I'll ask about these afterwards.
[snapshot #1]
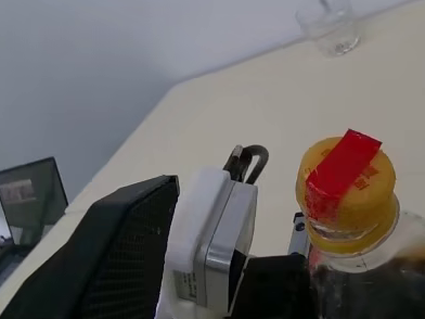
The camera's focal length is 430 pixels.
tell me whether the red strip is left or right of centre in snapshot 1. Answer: right
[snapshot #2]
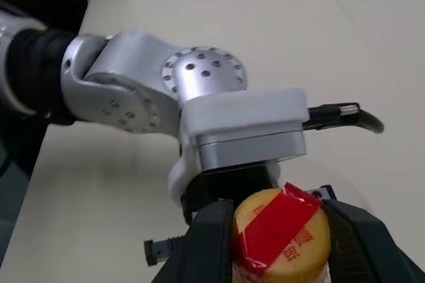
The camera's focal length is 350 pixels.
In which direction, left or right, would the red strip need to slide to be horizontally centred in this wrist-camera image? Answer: left
